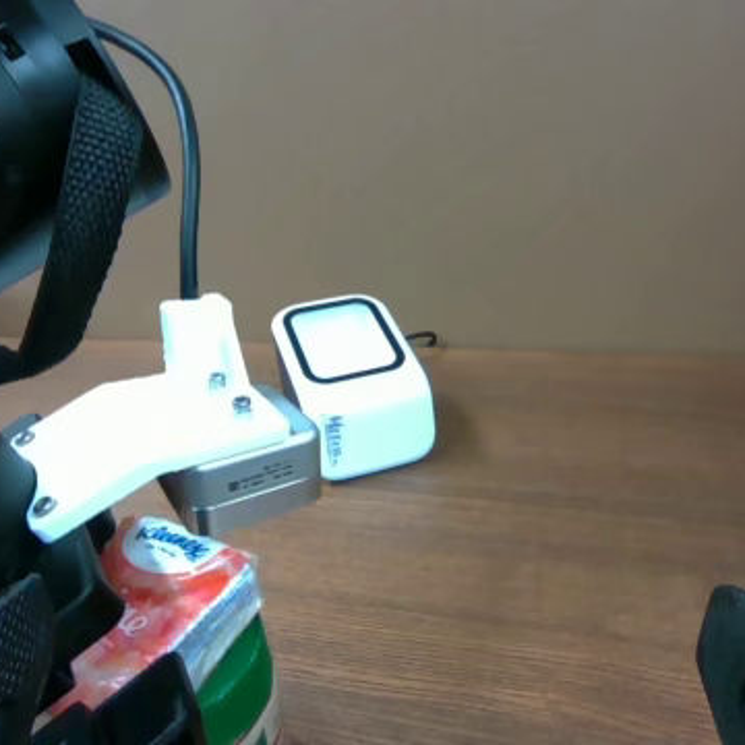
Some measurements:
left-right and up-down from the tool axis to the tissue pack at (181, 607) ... 61 mm to the left / 82 mm down
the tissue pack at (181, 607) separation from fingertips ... 134 mm
